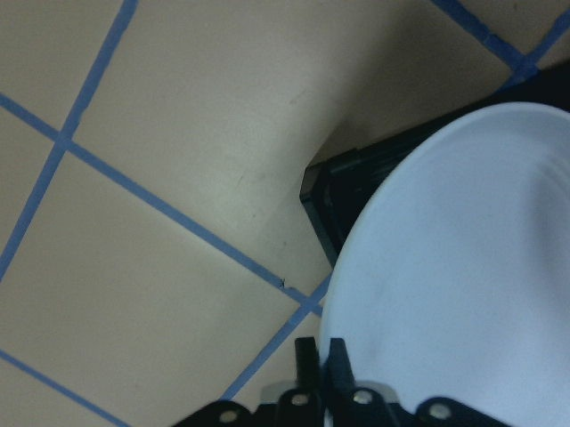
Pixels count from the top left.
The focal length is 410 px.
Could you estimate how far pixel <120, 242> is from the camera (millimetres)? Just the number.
341
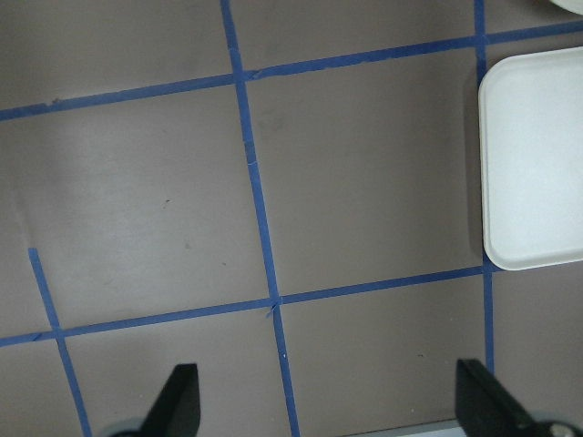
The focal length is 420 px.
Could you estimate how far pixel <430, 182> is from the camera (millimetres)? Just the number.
445
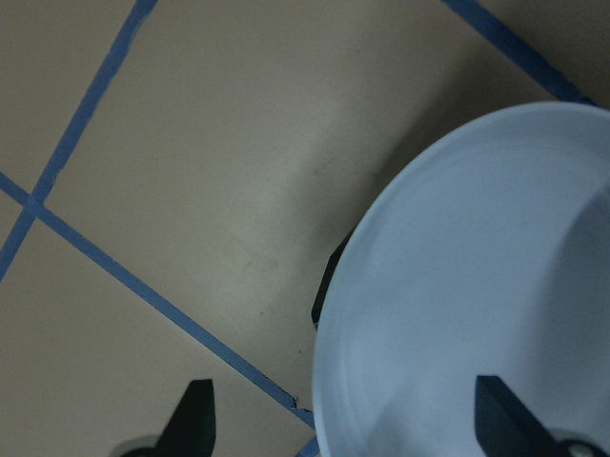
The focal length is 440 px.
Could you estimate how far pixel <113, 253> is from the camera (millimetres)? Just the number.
271
